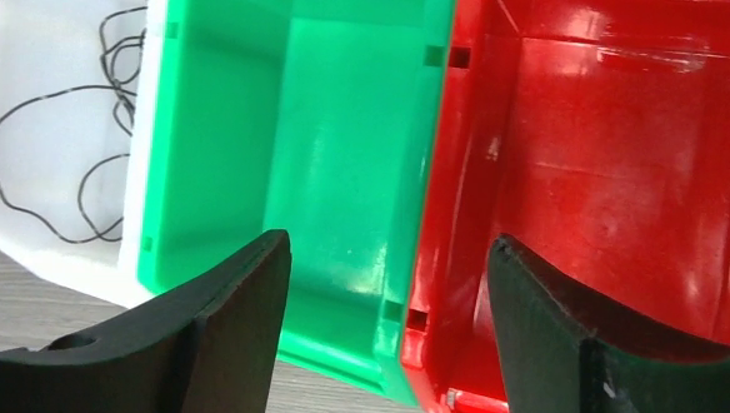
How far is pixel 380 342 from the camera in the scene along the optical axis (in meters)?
0.193

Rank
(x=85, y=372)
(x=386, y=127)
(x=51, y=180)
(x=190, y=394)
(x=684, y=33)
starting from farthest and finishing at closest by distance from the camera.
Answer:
(x=51, y=180) > (x=386, y=127) > (x=684, y=33) > (x=190, y=394) > (x=85, y=372)

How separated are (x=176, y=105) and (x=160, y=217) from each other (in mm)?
47

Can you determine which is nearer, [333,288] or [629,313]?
[629,313]

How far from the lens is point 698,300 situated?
0.712ft

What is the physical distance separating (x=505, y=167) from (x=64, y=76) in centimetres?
24.7

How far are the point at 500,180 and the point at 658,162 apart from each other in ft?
0.219

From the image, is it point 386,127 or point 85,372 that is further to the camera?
point 386,127

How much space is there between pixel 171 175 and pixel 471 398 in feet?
0.499

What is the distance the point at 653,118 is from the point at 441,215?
110 millimetres

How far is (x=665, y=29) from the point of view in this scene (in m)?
0.185

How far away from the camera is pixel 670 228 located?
21.9 cm

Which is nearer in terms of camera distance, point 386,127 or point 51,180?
point 386,127

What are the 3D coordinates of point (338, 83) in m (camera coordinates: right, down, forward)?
(-0.013, -0.063, 0.275)

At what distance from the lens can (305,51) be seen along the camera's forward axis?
28.0cm

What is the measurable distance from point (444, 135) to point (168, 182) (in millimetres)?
120

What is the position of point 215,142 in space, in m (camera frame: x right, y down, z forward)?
(-0.068, -0.030, 0.249)

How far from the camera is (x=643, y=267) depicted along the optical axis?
0.737 ft

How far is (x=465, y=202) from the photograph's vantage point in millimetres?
189

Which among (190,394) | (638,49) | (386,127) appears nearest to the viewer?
(190,394)

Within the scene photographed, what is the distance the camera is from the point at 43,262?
314mm

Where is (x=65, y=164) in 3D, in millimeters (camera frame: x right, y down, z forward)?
(-172, -25, 320)

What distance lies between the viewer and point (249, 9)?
24.7 cm
